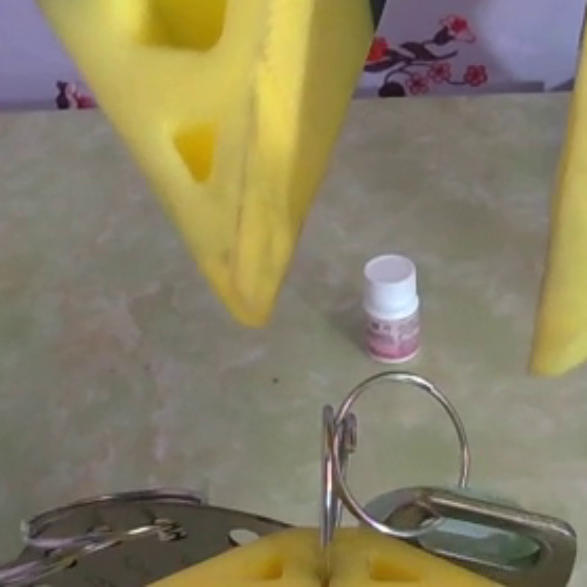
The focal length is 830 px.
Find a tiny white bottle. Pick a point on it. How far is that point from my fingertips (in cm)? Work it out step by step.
Where the fingertips would meet: pixel (324, 520), depth ≈ 9.5 cm
Tiny white bottle: pixel (391, 273), depth ≈ 40.8 cm
Forward = object depth − fingertip depth = 40.8 − 9.5 = 31.3 cm
Right of the fingertips ≈ 3.7 cm
Down from the fingertips ≈ -2.4 cm
Straight-line distance = √(forward² + right² + down²) = √(31.3² + 3.7² + (-2.4)²) = 31.6 cm
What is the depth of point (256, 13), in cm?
7.8
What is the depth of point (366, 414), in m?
0.399
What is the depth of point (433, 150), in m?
0.613
